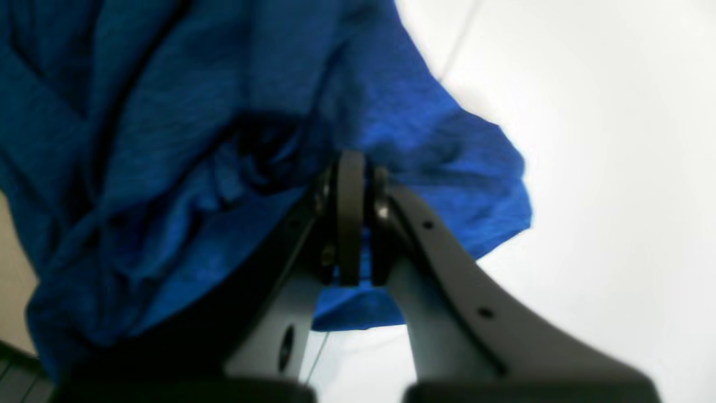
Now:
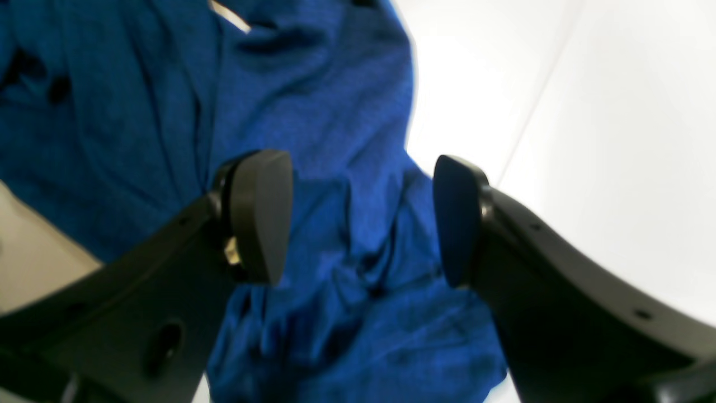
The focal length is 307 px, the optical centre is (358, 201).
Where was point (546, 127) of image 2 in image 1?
out of view
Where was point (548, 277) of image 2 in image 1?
on the gripper
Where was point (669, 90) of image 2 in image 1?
out of view
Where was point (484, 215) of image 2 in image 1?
on the gripper
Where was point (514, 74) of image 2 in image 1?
out of view
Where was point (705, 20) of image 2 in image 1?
out of view
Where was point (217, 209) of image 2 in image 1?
on the gripper
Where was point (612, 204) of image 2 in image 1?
out of view
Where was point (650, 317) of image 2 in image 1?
on the gripper
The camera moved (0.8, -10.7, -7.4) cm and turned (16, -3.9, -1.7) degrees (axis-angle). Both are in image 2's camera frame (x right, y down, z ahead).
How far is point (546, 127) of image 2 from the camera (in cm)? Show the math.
Match in image 1: out of view, so can't triangulate
Depth ≈ 20.8 cm
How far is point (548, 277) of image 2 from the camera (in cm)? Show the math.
Match in image 1: it moves with the camera, so can't triangulate
Depth ≈ 6.0 cm
